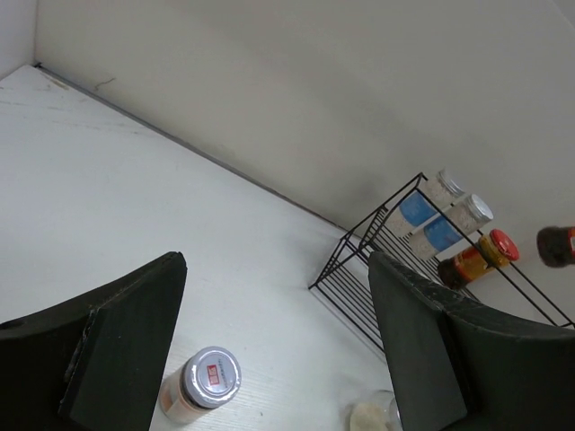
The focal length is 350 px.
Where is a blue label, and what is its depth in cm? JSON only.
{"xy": [416, 210], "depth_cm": 64.1}
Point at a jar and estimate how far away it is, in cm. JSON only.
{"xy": [207, 382], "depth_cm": 36.0}
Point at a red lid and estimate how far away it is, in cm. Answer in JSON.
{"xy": [508, 249], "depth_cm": 61.6}
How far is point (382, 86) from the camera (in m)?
0.633
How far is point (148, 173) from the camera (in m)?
0.602
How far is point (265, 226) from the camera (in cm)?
69.6
